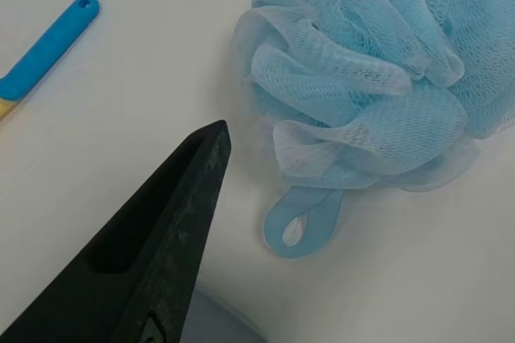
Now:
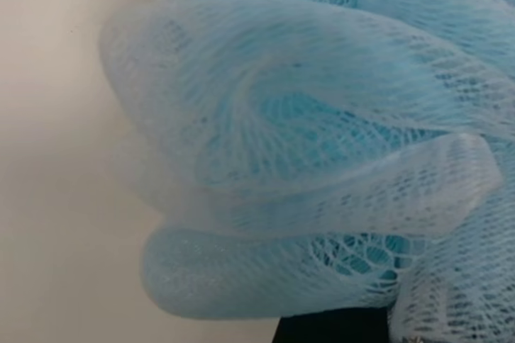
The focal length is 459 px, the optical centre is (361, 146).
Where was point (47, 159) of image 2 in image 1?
[237, 49]
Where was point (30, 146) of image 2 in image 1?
[230, 39]
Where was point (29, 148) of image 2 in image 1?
[229, 40]
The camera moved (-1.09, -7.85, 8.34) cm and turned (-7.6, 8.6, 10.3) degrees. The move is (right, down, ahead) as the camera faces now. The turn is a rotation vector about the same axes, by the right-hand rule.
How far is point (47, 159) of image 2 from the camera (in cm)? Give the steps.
Match in image 1: (237, 49)
Lens distortion: small
With the camera's turn undone = (237, 49) rotated by (7.6, -8.6, -10.3) degrees = (130, 9)
Parallax in y = 9 - 159 = -150 px
Pixels from centre = 9 - 146 = -137 px
Depth = (focal length * move down - pixels from centre * move ahead) / parallax = (459 * (-7.85) - (-137) * 8.34) / (-150) = (-3603.15 - (-1142.58)) / (-150) = -2460.57 / (-150) = 16.4 cm
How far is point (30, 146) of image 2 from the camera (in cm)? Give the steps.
Match in image 1: (230, 39)
Lens distortion: too large to triangulate
Depth by eye ≈ 16.1 cm
